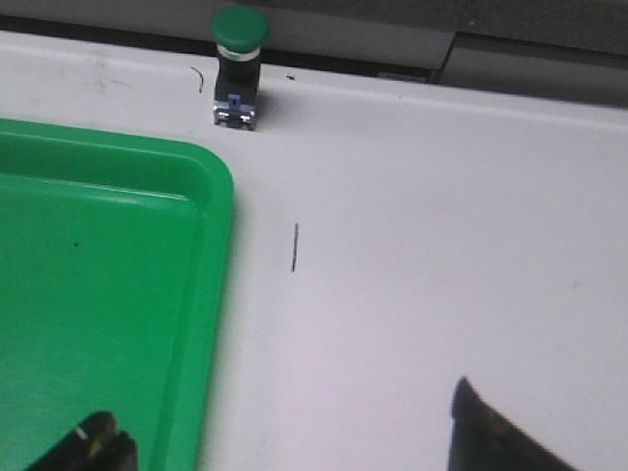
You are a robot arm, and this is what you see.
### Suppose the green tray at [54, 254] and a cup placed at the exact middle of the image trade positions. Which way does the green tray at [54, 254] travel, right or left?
Right.

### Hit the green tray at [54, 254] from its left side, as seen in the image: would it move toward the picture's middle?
Yes.

